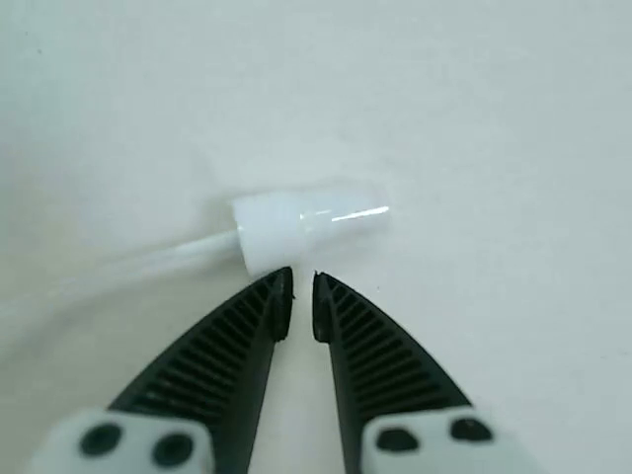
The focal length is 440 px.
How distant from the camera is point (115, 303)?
15.0 centimetres

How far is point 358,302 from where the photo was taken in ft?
0.41

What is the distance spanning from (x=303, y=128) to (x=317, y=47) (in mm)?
28

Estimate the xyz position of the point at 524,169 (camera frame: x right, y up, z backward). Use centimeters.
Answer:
(7.5, 2.6, -16.7)

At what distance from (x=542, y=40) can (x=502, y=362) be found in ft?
0.40

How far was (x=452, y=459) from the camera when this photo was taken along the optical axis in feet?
0.23

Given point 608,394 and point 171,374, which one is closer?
point 171,374

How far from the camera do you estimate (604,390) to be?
6.84 inches

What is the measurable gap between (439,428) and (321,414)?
0.09 m

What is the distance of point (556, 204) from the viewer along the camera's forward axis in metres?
0.17

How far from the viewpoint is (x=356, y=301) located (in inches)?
4.90

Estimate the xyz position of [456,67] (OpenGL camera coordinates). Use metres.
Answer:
(0.048, 0.062, -0.163)

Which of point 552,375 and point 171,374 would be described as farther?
point 552,375

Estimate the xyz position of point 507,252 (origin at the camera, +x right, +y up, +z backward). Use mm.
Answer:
(68, -6, -168)

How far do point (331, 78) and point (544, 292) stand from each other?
0.11 m

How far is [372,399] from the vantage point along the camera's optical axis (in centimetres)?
8.7

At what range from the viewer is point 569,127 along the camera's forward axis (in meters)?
0.17

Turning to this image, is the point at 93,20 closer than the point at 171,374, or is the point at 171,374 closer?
the point at 171,374

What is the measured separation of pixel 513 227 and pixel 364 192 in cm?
5.9

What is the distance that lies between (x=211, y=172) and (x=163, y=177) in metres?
0.02

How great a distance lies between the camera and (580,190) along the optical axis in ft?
0.56
